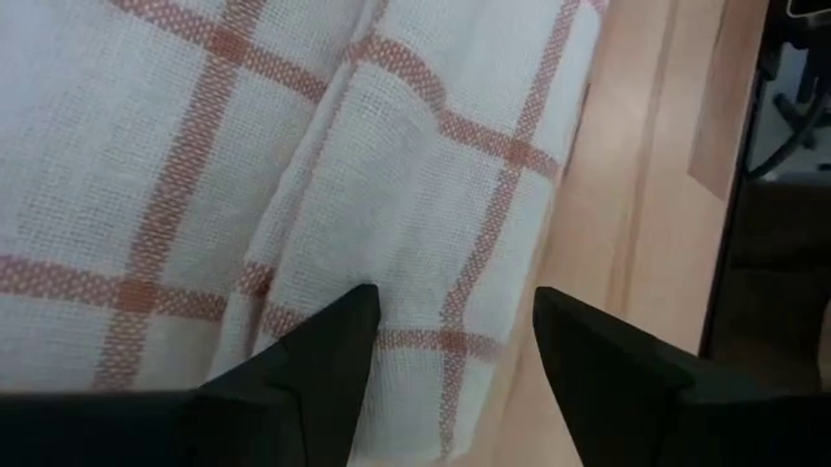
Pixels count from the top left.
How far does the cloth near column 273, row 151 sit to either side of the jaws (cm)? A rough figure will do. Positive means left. +4
